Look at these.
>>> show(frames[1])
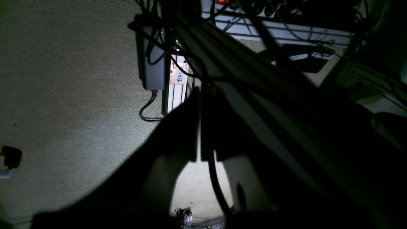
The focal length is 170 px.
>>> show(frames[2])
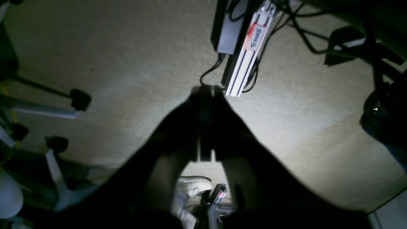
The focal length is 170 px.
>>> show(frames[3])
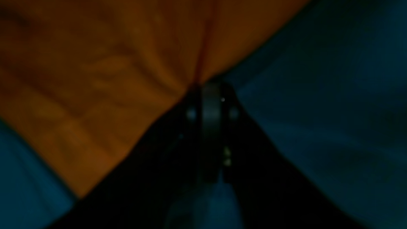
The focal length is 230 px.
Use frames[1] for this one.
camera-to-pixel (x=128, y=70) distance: 59 cm
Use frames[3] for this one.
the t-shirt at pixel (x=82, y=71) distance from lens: 13 cm
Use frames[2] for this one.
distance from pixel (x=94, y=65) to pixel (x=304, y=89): 83 cm
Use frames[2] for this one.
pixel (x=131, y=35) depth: 58 cm
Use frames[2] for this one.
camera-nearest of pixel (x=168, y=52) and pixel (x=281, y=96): pixel (x=168, y=52)
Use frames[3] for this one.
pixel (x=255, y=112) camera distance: 12 cm
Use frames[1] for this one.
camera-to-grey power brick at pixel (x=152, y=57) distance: 52 cm
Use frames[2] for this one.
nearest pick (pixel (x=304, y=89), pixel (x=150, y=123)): pixel (x=304, y=89)
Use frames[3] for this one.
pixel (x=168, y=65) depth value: 12 cm
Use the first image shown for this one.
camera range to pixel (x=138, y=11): 50 cm
